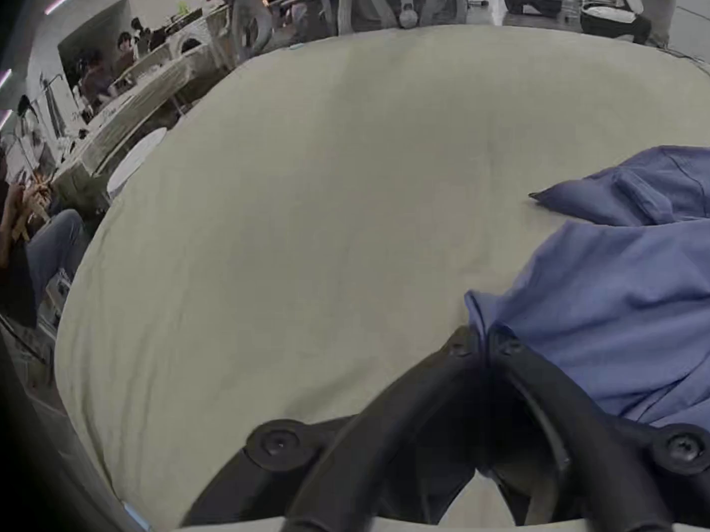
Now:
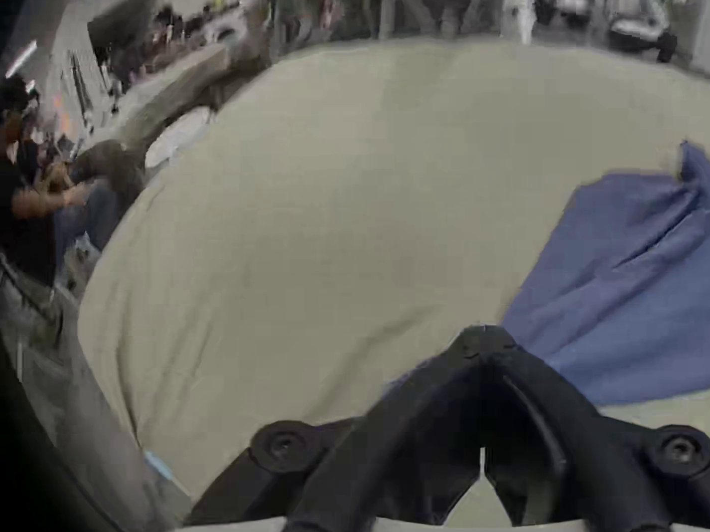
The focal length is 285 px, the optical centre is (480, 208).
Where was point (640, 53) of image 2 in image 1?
[614, 39]
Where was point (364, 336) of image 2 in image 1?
[298, 390]
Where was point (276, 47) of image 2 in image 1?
[236, 53]
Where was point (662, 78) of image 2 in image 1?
[641, 62]
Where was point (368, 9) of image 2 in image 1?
[327, 5]
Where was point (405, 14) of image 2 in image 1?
[363, 7]
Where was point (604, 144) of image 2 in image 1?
[580, 134]
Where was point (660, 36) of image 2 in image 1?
[634, 21]
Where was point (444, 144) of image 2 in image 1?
[391, 146]
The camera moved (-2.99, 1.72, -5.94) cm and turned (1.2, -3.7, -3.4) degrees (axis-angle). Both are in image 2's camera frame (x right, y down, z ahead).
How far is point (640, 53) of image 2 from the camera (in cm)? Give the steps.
Same point in image 1: (614, 39)
Lens distortion: too large to triangulate
Estimated depth ≈ 226.1 cm
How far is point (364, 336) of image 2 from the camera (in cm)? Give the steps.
Same point in image 1: (298, 390)
Lens distortion: too large to triangulate
Estimated depth ≈ 21.5 cm
